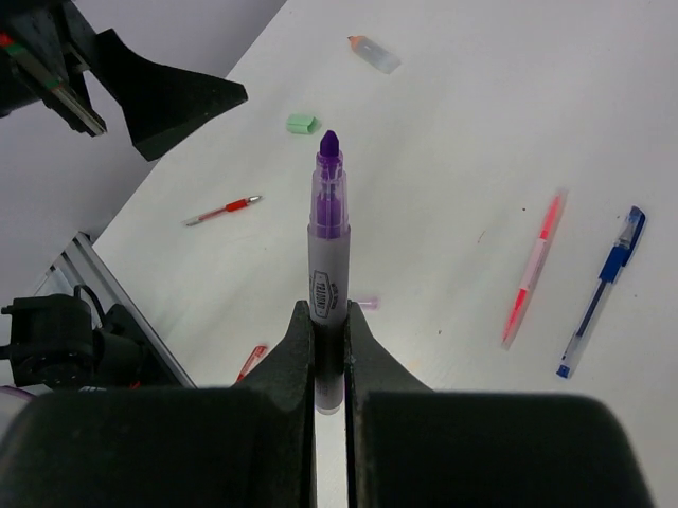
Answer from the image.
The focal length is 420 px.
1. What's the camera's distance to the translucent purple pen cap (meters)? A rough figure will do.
approx. 0.10 m
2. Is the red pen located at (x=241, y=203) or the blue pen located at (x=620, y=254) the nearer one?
the blue pen
